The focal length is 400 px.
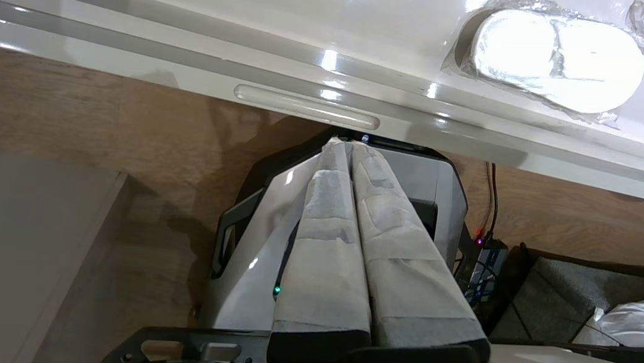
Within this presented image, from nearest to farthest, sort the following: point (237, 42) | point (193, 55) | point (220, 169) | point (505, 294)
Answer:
point (193, 55) < point (237, 42) < point (220, 169) < point (505, 294)

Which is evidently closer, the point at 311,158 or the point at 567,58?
the point at 567,58

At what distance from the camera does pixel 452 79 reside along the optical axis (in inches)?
22.08

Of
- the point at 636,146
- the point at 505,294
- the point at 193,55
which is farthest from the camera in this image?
the point at 505,294

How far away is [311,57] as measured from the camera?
494mm

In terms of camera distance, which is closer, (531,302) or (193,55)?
(193,55)

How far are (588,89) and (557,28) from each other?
0.356 ft

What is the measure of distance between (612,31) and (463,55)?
208 mm

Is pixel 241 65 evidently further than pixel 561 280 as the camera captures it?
No

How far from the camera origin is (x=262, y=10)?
469 millimetres

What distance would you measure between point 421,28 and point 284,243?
46.9cm

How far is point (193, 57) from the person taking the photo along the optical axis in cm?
30.3

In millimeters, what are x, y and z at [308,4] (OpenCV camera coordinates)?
(-16, -213, 478)

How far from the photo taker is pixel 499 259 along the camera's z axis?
1.234m

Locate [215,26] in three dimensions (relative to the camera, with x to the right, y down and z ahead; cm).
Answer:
(-12.5, -18.0, 46.0)

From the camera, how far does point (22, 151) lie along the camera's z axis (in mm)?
848

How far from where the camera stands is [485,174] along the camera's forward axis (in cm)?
113.2

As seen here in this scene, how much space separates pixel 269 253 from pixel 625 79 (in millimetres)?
647

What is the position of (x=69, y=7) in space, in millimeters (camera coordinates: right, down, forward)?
(-195, -134, 300)

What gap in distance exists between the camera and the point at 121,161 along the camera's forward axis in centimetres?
90.6

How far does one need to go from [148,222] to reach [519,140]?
0.875 m

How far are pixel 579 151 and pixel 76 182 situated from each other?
0.879 m

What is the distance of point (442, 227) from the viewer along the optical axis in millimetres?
859
